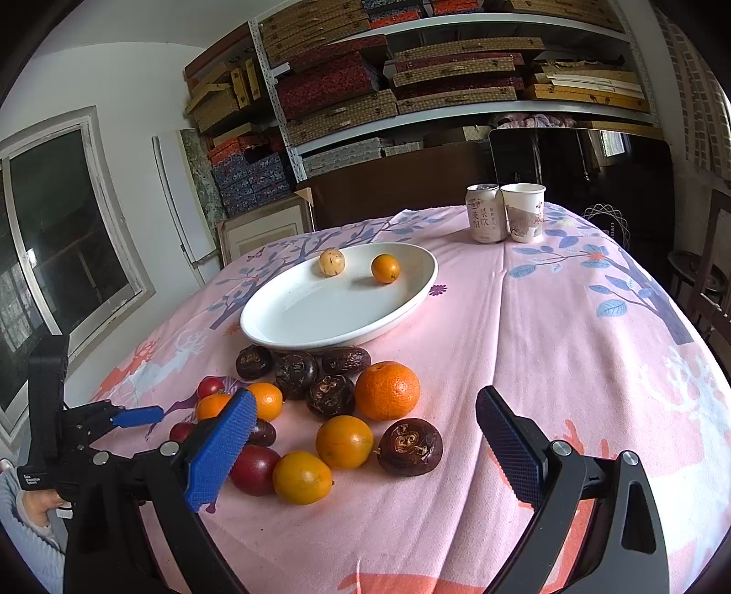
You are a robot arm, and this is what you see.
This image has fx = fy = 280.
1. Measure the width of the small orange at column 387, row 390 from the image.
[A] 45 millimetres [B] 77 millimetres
A
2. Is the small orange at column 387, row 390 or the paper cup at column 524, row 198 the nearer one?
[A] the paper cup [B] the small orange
B
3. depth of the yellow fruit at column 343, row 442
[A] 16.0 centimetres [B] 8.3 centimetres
A
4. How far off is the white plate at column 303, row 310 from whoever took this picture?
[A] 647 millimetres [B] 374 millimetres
B
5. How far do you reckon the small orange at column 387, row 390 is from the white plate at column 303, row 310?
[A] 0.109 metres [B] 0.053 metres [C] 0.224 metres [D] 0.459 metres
C
